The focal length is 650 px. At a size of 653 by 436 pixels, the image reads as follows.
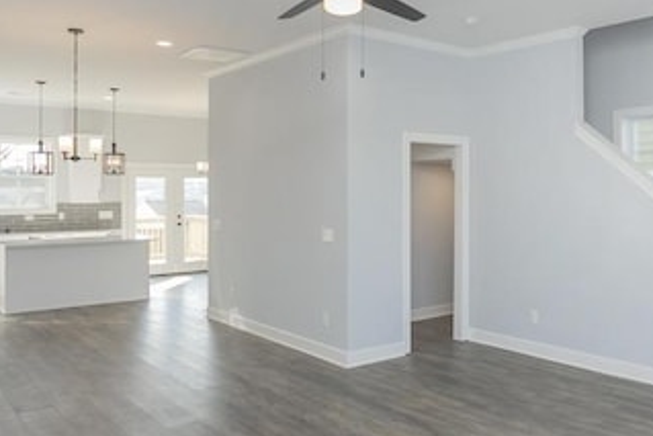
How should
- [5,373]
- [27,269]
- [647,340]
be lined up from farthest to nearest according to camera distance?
[27,269]
[5,373]
[647,340]

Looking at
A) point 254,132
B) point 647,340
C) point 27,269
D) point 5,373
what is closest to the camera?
point 647,340

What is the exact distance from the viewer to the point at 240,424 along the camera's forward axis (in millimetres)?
4401

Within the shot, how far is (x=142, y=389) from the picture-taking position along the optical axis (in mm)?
5236

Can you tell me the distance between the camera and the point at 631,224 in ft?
16.2

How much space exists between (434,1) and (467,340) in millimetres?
3383

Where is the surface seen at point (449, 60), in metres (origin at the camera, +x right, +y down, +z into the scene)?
(1.22, -1.55, 6.18)

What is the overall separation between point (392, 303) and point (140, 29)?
3261 millimetres

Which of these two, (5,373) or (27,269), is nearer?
(5,373)

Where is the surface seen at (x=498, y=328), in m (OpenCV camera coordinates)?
(1.68, 1.07, 6.16)

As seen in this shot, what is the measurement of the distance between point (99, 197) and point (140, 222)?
835 mm

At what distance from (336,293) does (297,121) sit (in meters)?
1.69

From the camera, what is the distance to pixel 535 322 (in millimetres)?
5790

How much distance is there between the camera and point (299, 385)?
518cm

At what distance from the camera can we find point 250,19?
17.6 ft

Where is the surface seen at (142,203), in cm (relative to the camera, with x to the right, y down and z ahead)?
(-317, -28, 1205)

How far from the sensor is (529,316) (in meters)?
5.85

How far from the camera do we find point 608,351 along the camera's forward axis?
16.9 ft

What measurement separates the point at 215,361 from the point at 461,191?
2.79 meters

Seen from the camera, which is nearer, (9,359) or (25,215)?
(9,359)

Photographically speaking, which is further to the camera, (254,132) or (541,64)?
(254,132)

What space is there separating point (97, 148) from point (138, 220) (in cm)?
373

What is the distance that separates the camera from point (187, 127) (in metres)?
12.3
